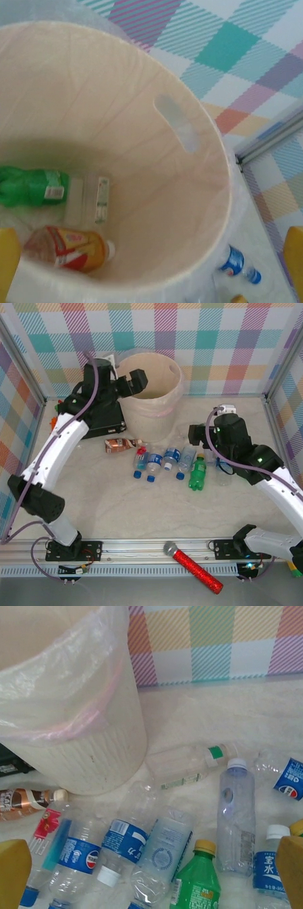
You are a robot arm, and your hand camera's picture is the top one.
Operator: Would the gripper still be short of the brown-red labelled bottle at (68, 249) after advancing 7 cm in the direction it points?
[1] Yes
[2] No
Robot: [1]
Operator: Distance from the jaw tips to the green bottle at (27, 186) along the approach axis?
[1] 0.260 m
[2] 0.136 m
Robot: [1]
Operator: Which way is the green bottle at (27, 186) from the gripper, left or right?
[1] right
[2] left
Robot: [2]
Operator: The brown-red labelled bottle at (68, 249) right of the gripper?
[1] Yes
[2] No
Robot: [2]
